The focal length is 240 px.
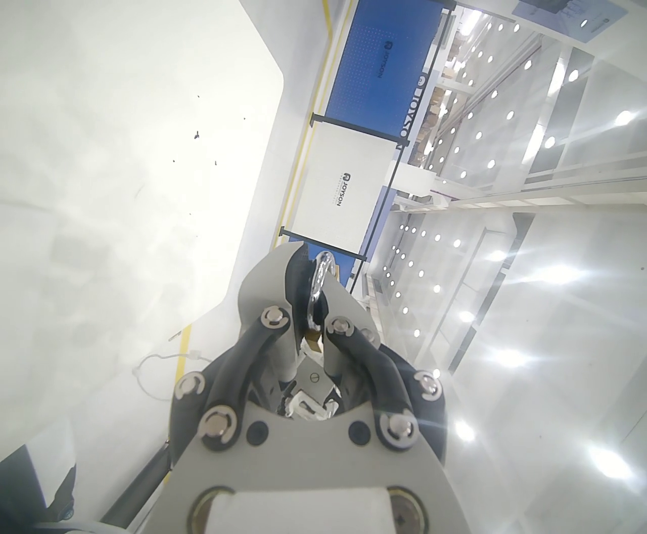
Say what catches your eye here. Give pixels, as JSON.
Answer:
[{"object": "silver shackle", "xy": [319, 281]}]

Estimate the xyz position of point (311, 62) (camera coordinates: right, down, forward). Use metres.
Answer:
(-0.019, -2.062, 2.349)

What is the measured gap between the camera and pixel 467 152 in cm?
689.3

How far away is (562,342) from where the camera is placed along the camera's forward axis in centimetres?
393.2

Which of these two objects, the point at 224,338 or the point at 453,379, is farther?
the point at 453,379

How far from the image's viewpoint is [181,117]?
316 mm

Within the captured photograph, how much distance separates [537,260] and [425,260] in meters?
3.450

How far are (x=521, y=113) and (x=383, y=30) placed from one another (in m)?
4.913

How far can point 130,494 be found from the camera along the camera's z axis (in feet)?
5.469

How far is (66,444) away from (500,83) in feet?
30.893

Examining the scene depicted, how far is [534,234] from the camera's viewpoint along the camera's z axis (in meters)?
4.929

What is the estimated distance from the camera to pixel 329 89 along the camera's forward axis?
2.749 metres

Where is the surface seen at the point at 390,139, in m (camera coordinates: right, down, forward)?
(0.883, -1.459, 2.717)

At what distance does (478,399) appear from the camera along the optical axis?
5.247 meters

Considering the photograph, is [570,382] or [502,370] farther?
[502,370]

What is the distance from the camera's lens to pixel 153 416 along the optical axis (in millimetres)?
1756

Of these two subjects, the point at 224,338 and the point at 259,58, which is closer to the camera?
the point at 259,58

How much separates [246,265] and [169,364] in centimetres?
127.6
